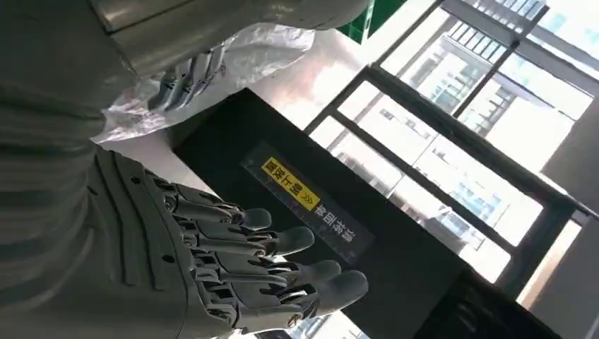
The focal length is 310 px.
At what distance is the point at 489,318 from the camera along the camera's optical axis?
355mm

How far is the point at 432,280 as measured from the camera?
0.373 metres

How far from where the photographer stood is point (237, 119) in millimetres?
468

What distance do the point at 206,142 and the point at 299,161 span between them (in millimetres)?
146

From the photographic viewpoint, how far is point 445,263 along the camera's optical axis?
37.7cm

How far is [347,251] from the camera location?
394mm

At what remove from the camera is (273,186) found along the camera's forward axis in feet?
1.414

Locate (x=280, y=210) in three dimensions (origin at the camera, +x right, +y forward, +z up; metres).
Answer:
(-0.026, 0.420, -0.053)

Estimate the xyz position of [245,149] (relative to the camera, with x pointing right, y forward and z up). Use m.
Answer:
(-0.081, 0.453, 0.033)

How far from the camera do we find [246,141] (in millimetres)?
456

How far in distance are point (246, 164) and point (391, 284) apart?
25.2cm

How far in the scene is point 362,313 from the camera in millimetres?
370

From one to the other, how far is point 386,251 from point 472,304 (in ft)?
0.377

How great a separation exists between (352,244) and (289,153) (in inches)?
6.06

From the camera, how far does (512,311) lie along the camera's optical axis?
1.164 feet

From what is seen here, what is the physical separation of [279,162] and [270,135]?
45 mm

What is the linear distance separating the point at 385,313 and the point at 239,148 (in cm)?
29.5

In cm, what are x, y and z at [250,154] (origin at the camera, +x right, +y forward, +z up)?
(-7.3, 44.9, 2.5)
